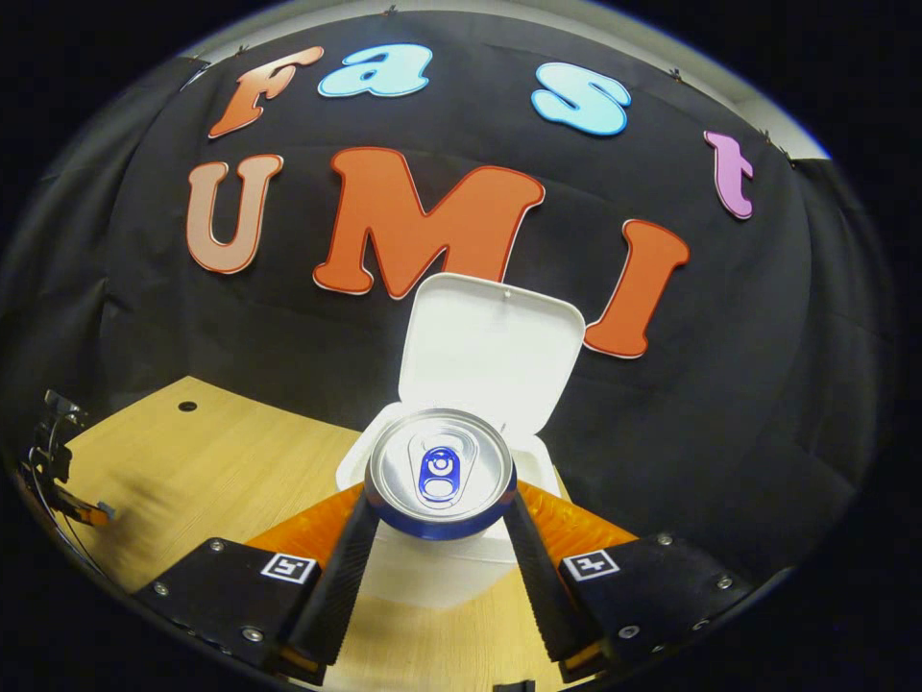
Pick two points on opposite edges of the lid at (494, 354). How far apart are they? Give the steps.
Real size ≈ 19.0 cm
Edges: (408, 327), (567, 378)
Size in the image = √((567 - 408)² + (378 - 327)²) = 167 px
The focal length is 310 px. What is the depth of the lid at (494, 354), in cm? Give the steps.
Depth = focal length · real size / size in the image = 310 · 19.0 / 167 = 35.3 cm
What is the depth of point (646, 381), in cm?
54.5
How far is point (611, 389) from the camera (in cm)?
56.3
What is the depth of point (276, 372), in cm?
64.9
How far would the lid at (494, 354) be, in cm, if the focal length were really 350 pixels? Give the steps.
Depth = focal length · real size / size in the image = 350 · 19.0 / 167 = 39.8 cm
